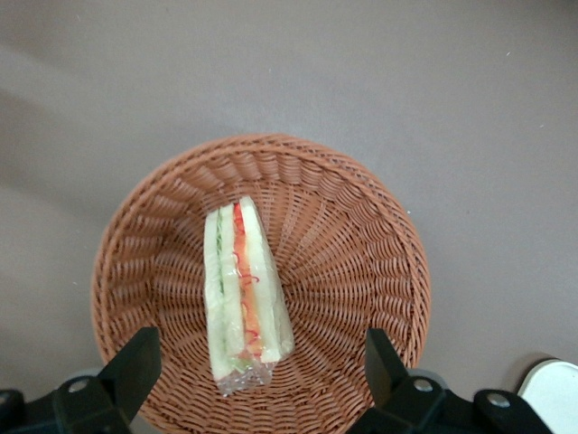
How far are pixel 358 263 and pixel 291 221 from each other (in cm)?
7.7

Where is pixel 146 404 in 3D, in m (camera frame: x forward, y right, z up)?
(0.309, -0.129, -0.163)

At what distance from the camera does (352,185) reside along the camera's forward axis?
29.6 centimetres

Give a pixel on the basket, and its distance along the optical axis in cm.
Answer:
(361, 235), 34.2 cm

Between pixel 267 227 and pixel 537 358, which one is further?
pixel 537 358

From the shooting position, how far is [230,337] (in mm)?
235

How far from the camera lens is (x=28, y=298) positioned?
0.349 meters

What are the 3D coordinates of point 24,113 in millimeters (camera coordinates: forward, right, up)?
(333, -255, 103)

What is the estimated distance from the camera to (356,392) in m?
0.327

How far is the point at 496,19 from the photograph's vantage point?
338mm

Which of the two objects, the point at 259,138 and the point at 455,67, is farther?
the point at 455,67

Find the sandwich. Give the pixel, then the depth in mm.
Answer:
(242, 289), 255 mm

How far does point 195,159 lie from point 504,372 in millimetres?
383

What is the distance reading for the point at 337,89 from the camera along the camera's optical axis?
340 mm

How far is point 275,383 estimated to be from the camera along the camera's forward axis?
0.350m

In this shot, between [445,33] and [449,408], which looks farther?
[445,33]

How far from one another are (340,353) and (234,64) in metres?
0.300

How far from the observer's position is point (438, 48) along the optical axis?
339mm

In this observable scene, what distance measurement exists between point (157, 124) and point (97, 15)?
4.44 inches
